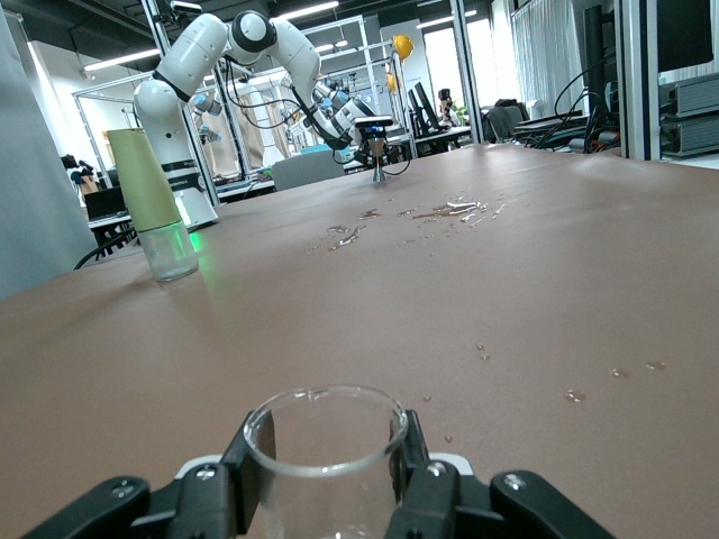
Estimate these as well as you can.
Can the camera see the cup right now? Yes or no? Yes
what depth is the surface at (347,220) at 83.1 cm
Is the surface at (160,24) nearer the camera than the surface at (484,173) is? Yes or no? No
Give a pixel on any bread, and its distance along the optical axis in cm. I can't tell, because I don't see any bread.
